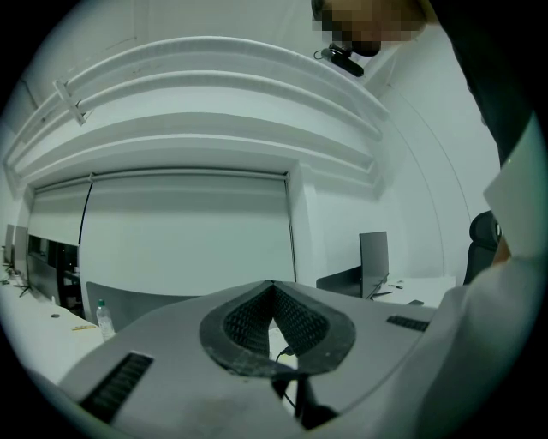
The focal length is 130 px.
1. Need to know if the surface at (268, 247) is further from the camera than the surface at (382, 212).
no
2. I want to know how far the surface at (290, 130) is from the surface at (382, 212).
1234 mm
3. What's the distance from my viewpoint to the surface at (290, 130)?
853 mm
4. I'd like the distance from the camera to the surface at (369, 279).
559 mm
5. Depth reading at the surface at (205, 256)?
728 mm
